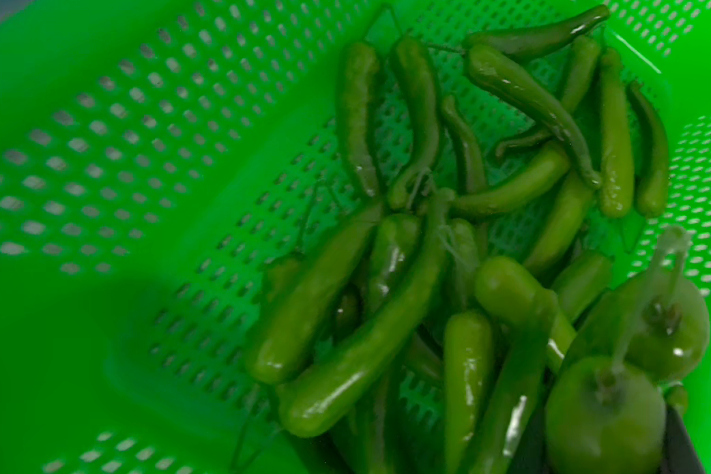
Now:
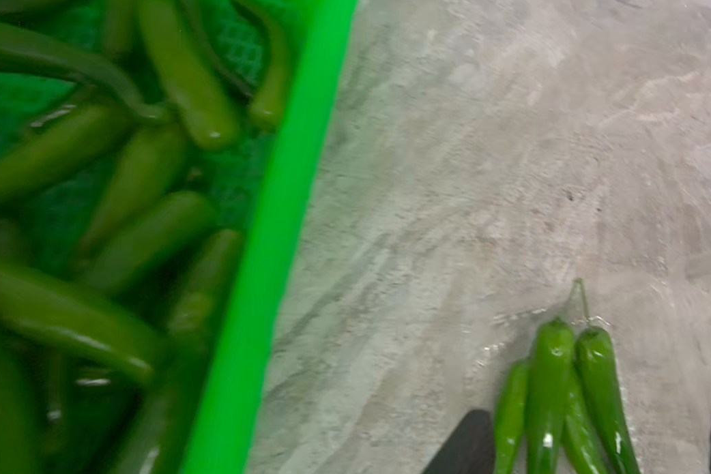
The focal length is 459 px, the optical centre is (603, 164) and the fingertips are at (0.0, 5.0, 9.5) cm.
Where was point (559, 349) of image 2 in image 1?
out of view
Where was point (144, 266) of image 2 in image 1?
[581, 310]
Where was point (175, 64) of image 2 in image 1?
[616, 143]
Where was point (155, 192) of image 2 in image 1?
[570, 239]
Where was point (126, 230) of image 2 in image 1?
[566, 269]
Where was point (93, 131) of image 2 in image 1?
[552, 175]
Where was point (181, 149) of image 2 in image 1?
[588, 208]
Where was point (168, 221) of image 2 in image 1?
[596, 277]
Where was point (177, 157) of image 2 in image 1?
[584, 214]
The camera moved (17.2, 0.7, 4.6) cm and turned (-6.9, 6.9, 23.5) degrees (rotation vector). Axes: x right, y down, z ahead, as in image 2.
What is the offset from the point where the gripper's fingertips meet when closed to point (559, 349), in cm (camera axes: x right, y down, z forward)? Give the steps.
Same point in image 1: out of view, so can't triangulate
Estimated depth ≈ 24.4 cm
Right of the camera ≈ -2.3 cm
Down from the camera ≈ 9.2 cm
From the fingertips = (right, down, depth) - fingertips = (-2.3, 9.2, 24.4) - (0.0, 5.0, 9.5) = (-2.3, 4.2, 14.9) cm
Would closing now pinch that exact spot? no
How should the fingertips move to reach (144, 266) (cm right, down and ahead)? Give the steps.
Same point in image 1: (581, 310)
Lens distortion: small
Corrected for the turn = (581, 310) rotated by (6.9, -6.9, -23.5) degrees = (576, 261)
Parallax in x = 576 - 144 = 432 px
Pixels from centre = 576 - 603 = -27 px
Depth = (focal length · move right - pixels from centre · move ahead) / parallax = (459 · 17.2 - (-27) · 4.6) / 432 = (7894.8 - (-124.2)) / 432 = 8019 / 432 = 18.6 cm
Right of the camera ≈ -18.7 cm
Down from the camera ≈ 3.8 cm
From the fingertips = (right, down, depth) - fingertips = (-18.7, 3.8, 18.6) - (0.0, 5.0, 9.5) = (-18.7, -1.2, 9.1) cm
Would closing now pinch that exact spot? no
